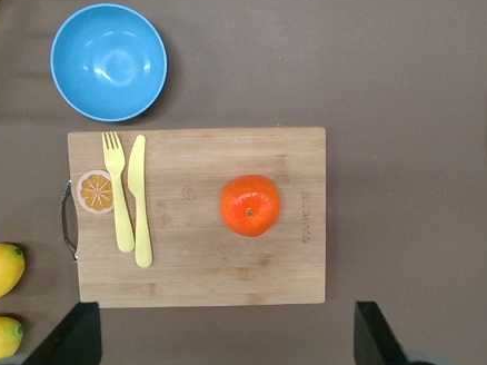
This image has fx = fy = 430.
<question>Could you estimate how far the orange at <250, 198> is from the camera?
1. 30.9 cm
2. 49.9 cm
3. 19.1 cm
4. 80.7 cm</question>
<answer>2</answer>
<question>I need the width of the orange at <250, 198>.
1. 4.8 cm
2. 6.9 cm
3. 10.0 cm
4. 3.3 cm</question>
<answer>2</answer>
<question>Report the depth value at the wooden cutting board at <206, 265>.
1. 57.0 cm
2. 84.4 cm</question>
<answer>1</answer>
